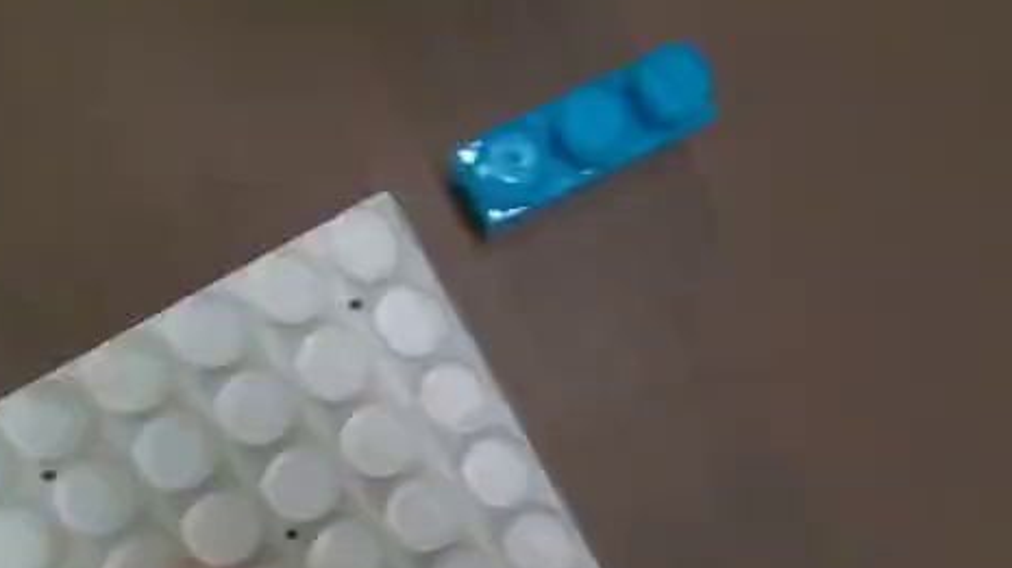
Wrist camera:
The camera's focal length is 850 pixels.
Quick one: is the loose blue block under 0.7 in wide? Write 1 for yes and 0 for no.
0
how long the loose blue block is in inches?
4 in
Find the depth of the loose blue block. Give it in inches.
11 in
